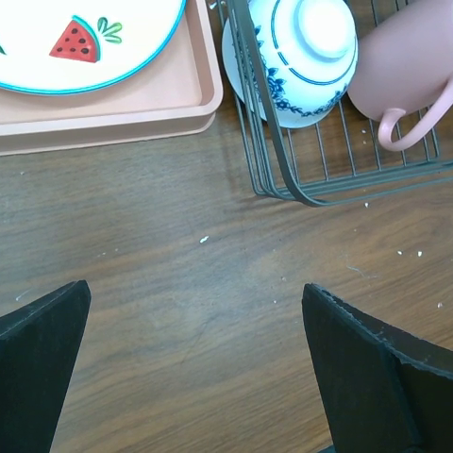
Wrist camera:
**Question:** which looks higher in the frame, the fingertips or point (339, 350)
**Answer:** The fingertips.

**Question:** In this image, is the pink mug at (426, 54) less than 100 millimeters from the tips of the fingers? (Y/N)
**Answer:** N.

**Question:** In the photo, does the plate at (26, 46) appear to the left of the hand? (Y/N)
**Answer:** Y.

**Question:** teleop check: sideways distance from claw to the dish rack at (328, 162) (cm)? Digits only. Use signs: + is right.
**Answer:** +12.0

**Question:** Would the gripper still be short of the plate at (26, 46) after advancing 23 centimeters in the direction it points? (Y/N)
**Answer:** N.

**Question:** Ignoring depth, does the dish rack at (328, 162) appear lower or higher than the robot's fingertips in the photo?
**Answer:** Higher.

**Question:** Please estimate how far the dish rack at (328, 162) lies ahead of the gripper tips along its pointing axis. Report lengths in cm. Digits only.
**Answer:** 20.2

